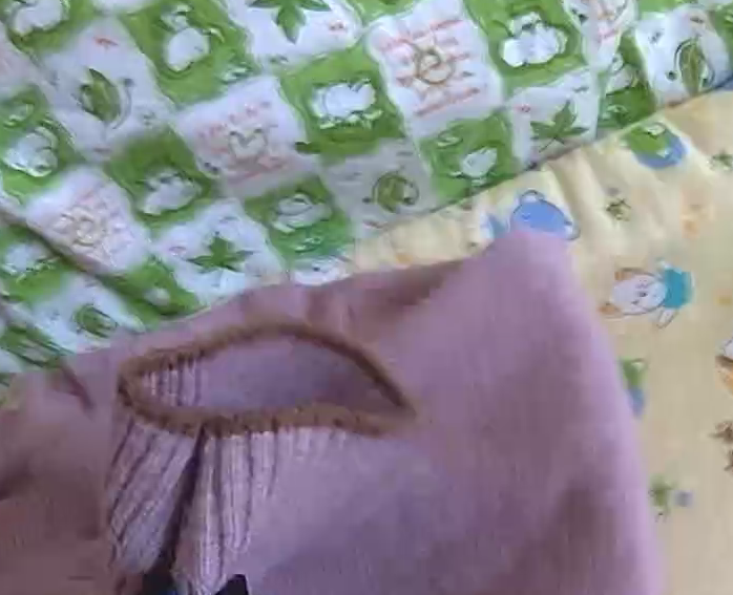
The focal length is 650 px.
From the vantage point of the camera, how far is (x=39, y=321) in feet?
0.96

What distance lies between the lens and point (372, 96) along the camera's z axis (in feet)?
0.80

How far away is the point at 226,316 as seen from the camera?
0.27 m

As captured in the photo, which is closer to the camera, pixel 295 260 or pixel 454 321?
pixel 454 321

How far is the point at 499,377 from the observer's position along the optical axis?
18.4 centimetres

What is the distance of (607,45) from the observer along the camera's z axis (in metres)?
0.24

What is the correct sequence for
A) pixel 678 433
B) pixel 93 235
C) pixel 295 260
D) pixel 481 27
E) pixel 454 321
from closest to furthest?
pixel 678 433, pixel 454 321, pixel 481 27, pixel 93 235, pixel 295 260

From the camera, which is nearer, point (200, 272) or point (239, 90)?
point (239, 90)

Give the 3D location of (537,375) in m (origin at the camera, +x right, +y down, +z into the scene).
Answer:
(0.049, 0.020, 0.180)

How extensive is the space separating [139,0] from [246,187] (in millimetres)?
90

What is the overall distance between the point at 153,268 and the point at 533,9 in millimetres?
200

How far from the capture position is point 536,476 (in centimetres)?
15.6

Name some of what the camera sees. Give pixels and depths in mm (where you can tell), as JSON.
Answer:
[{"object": "checked cover", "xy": [143, 48], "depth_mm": 223}, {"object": "sweater", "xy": [458, 554]}]

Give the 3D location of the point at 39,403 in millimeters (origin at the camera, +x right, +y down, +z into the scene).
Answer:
(-146, 45, 261)

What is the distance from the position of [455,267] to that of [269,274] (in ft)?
0.33

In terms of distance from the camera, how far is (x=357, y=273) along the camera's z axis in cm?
27.6

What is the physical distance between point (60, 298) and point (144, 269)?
4.8 cm

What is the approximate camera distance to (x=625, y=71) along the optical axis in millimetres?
251
